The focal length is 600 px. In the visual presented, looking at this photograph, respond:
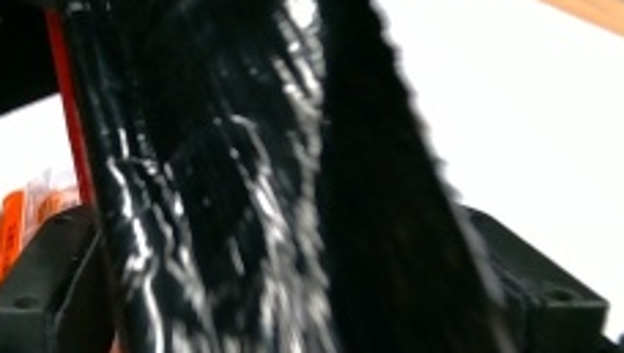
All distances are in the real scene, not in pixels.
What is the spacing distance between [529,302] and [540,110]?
1.229 ft

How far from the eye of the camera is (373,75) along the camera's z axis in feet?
0.27

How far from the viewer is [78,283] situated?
76 mm

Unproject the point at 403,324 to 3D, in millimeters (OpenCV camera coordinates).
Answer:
(10, 16, 67)

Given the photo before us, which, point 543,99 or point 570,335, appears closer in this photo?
point 570,335

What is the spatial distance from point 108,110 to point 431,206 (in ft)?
0.16

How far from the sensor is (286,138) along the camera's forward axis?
0.243ft

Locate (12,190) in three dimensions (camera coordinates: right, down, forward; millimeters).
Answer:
(-219, 9, 407)

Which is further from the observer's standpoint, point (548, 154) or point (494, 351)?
point (548, 154)

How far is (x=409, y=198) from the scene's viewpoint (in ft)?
0.25

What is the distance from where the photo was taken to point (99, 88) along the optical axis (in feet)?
0.29

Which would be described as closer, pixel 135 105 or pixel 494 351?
pixel 494 351

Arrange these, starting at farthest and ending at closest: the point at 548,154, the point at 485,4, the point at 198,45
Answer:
the point at 485,4 > the point at 548,154 > the point at 198,45

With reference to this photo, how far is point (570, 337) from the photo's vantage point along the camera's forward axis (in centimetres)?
7.9

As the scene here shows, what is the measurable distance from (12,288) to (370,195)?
47mm

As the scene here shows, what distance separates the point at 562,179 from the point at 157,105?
332mm

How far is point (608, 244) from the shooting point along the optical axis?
33.7 centimetres

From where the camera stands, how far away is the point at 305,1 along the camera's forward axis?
85mm

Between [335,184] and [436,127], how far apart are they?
1.185 ft

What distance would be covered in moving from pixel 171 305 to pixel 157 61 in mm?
45

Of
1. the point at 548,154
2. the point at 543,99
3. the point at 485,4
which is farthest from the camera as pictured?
the point at 485,4

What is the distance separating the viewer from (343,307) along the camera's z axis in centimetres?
6.6

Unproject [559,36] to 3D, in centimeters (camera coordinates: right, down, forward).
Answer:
(18.4, -10.5, 49.3)
